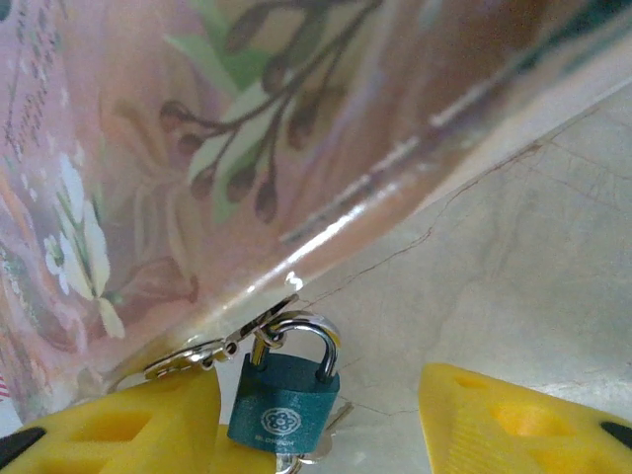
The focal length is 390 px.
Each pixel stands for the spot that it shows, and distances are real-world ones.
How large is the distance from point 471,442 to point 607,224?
0.203 feet

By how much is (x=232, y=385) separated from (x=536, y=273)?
16.3cm

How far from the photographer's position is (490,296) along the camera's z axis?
111 mm

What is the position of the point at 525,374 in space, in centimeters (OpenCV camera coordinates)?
(6.1, 3.9, 11.0)

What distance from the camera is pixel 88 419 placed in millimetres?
67

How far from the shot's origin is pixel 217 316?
71 millimetres

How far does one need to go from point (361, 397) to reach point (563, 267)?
9.0cm

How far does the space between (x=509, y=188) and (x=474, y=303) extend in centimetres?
3.5

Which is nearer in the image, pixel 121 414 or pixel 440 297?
pixel 121 414

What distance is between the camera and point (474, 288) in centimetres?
11.3

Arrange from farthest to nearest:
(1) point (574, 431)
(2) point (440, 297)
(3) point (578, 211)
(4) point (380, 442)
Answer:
(4) point (380, 442) > (2) point (440, 297) > (3) point (578, 211) > (1) point (574, 431)

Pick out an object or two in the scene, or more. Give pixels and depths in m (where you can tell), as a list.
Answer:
- small blue padlock [283,410]: 0.095 m
- key [331,423]
- pink box [197,148]

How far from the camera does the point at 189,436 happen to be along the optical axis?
0.242 feet

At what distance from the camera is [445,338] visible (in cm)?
12.3

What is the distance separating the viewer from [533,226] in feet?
0.326

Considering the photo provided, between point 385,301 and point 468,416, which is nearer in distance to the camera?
point 468,416

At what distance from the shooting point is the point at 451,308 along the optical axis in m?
0.119

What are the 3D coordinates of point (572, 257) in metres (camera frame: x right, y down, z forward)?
(0.065, 0.005, 0.096)
